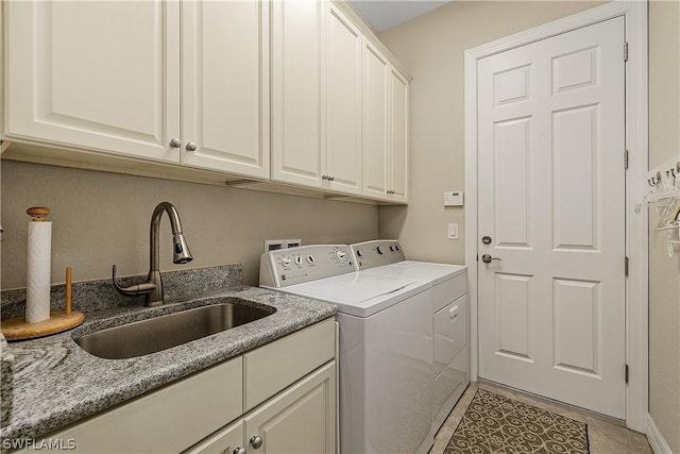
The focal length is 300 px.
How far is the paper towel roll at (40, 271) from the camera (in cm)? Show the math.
Edge pixels: (40, 221), (37, 322)
Physical span ≈ 28.9 cm
Span in pixels = √((40 − 37)² + (322 − 221)²) = 101 px
Depth = focal length × physical span ÷ span in pixels = 300 × 28.9 ÷ 101 = 85.8 cm
